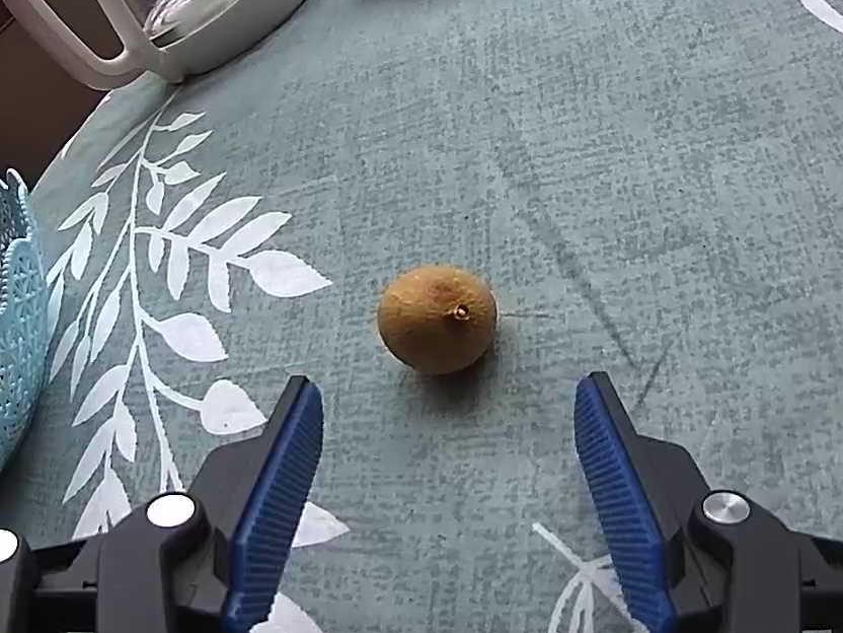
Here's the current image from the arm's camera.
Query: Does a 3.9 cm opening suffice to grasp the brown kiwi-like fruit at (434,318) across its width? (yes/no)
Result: yes
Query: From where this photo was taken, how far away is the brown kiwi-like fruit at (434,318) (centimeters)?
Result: 14.4 cm
